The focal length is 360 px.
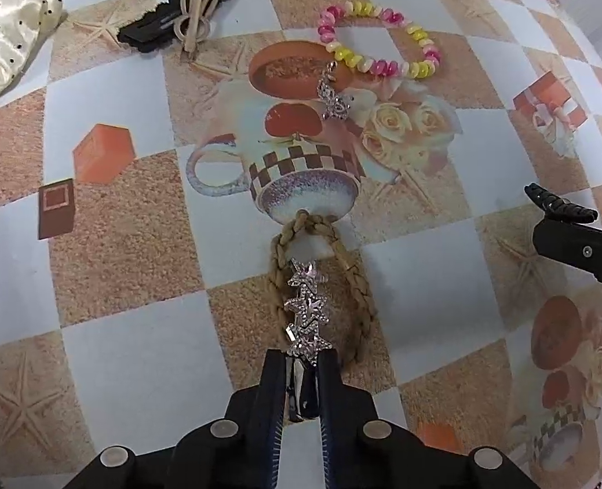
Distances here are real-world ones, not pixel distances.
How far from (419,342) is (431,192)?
0.237 feet

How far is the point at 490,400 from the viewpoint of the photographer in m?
0.15

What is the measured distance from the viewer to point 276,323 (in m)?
0.14

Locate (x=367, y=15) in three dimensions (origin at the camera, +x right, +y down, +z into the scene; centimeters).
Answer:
(4.1, -14.3, 18.7)

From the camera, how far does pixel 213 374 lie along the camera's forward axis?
130 mm

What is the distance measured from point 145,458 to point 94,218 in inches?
4.10

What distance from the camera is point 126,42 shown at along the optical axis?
0.484 ft

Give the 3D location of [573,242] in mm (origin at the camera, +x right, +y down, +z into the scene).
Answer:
(123, -3, 127)

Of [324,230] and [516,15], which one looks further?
[516,15]

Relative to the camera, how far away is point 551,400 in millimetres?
154

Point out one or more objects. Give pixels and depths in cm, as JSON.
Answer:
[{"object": "star clip", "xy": [307, 307], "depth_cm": 13.1}]

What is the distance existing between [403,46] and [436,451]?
0.685ft

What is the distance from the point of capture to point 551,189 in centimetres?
18.7

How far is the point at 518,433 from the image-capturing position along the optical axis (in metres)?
0.15

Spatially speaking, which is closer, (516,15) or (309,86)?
(309,86)

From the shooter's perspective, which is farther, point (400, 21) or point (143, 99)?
point (400, 21)

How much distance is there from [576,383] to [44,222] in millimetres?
302

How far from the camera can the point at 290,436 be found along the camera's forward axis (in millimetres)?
130
